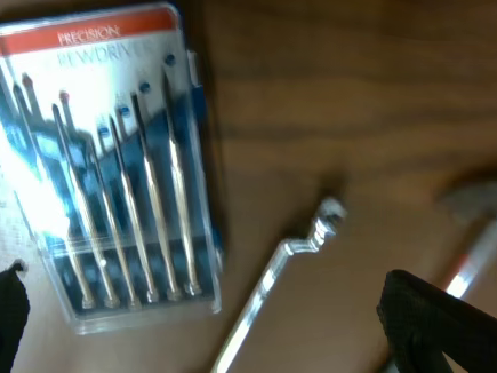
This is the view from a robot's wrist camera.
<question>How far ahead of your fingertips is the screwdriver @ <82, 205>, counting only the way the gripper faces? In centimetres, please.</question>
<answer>Estimated 6.3 cm.</answer>
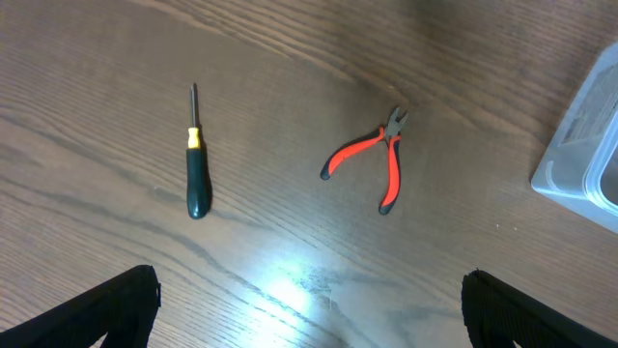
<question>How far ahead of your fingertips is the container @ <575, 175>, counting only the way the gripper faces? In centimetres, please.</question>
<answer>Estimated 15.1 cm.</answer>
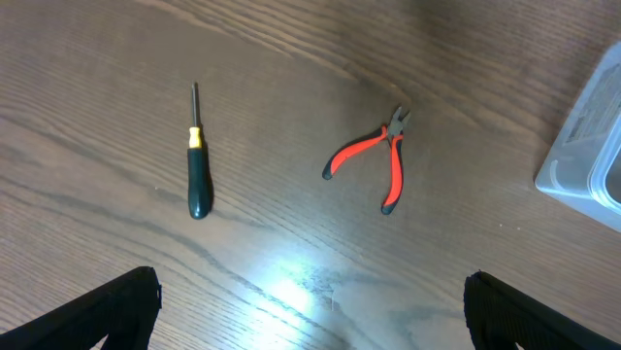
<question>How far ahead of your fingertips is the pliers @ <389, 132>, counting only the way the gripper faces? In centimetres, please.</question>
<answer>Estimated 24.2 cm.</answer>
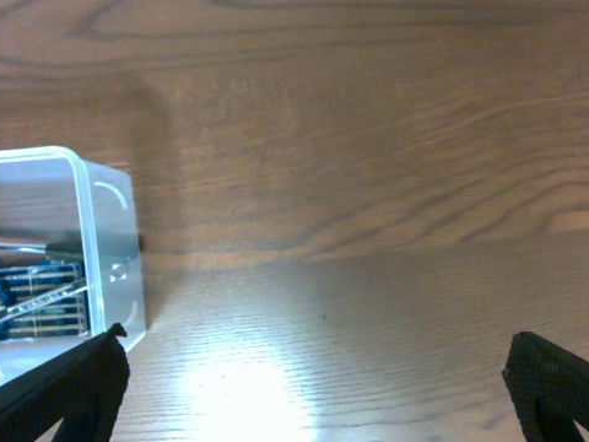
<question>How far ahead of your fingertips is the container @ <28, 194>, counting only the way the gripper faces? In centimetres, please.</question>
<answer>Estimated 28.9 cm.</answer>
